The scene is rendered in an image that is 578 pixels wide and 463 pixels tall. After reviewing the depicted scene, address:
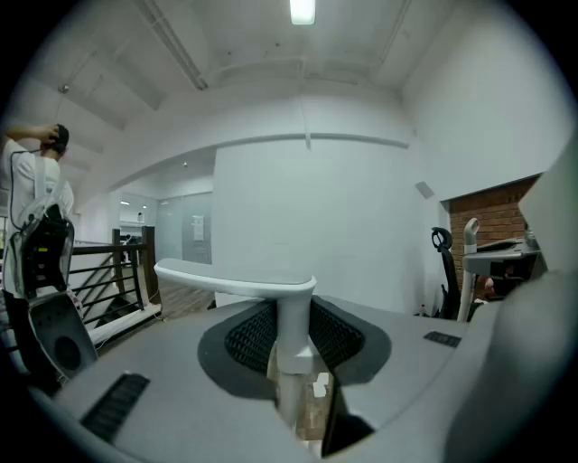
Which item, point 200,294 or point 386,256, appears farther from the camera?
point 200,294

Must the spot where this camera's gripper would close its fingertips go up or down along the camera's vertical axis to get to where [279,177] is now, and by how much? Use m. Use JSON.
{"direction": "up", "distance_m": 0.571}

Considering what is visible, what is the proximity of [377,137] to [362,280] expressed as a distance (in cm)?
156.8

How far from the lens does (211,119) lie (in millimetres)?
1261

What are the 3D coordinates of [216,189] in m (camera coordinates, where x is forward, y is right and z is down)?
(1.283, -0.775, -0.434)

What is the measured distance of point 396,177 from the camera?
48.41 inches

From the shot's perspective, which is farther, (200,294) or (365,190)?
(200,294)

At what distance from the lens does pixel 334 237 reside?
123.3 centimetres

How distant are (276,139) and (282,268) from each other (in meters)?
1.31

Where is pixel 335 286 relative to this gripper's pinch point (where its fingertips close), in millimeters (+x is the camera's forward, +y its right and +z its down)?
(1109, 419, 474)

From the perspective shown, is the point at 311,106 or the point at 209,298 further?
the point at 209,298

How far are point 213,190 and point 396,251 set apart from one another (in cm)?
202.1

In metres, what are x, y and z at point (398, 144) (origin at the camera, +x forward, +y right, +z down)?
(1.218, 1.295, -1.045)

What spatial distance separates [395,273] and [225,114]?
2.66 metres

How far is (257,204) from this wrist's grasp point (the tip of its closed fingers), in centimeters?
123.6

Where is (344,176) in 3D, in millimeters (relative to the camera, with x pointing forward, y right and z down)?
(1247, 531, -539)

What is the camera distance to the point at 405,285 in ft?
3.91

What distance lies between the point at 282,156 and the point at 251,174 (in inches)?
14.09

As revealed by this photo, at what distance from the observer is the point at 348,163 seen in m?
1.25

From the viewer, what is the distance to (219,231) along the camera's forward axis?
4.160 feet

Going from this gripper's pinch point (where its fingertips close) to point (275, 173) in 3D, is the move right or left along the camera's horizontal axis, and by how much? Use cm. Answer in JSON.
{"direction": "left", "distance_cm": 16.3}

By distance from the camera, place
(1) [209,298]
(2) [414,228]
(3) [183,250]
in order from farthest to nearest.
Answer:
(3) [183,250] > (1) [209,298] > (2) [414,228]

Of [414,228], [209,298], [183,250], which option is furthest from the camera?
[183,250]

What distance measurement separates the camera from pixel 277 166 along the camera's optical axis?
1269 mm

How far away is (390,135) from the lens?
1.20m

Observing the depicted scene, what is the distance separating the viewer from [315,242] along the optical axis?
123.8cm

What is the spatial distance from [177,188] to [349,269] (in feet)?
14.49
